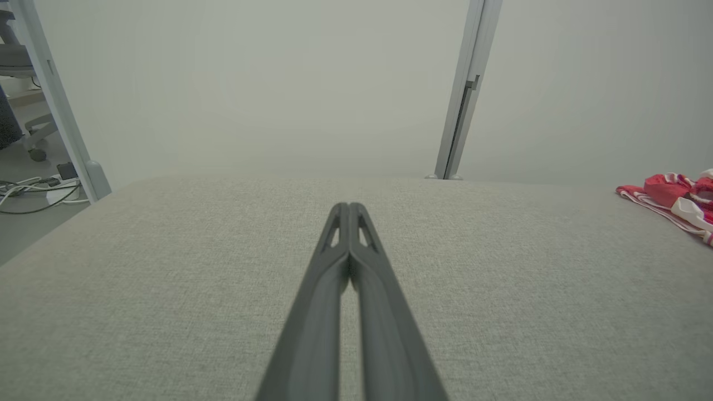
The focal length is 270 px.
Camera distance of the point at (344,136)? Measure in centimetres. 73.5 centimetres from the camera.
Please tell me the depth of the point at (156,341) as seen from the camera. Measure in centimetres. Its depth is about 19.5 centimetres.
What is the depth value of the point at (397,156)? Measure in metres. Approximately 0.761 metres.
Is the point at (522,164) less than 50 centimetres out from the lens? no
